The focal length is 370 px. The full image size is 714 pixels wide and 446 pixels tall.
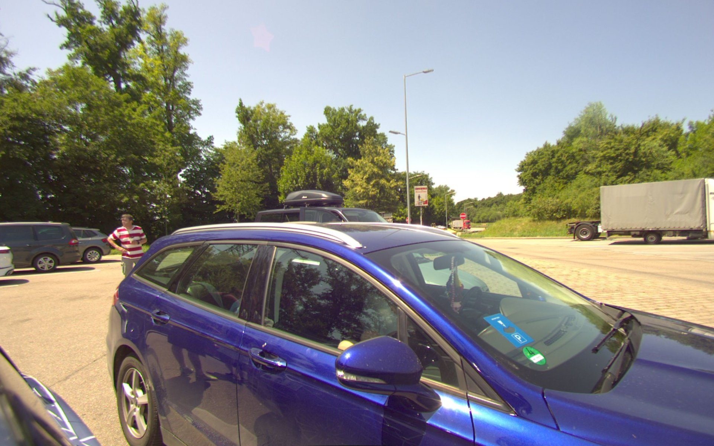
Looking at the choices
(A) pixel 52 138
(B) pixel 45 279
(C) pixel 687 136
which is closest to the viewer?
(B) pixel 45 279

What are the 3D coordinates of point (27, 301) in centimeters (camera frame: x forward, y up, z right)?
(770, -161, -673)

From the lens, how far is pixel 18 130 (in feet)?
79.7

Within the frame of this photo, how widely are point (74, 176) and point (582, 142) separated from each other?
5008 cm

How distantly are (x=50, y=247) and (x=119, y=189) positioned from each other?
1353 centimetres

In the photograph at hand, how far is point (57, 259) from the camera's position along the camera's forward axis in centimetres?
1284

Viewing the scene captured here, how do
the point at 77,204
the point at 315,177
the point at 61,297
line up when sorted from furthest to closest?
the point at 315,177
the point at 77,204
the point at 61,297

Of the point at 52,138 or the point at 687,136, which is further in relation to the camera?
the point at 687,136

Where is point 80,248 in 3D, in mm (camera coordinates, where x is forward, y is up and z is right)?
(15614, -1094, -11402)

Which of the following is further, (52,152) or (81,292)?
(52,152)

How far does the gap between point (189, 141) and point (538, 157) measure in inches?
1636

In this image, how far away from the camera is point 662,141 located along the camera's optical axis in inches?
1516

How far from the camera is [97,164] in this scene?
2584 cm

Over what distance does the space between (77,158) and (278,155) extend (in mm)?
28140

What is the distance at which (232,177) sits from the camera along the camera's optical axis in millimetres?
30742

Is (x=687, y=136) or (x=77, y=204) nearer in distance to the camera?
(x=77, y=204)

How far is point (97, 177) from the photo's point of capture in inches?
1031

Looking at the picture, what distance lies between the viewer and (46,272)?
12622 mm

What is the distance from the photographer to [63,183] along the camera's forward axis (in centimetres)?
2511

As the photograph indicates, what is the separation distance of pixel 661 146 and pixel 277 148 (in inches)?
1625

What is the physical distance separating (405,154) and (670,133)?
30685mm

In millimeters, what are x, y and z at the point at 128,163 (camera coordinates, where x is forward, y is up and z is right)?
(25429, 3890, -15318)

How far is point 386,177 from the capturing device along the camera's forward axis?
24.3m
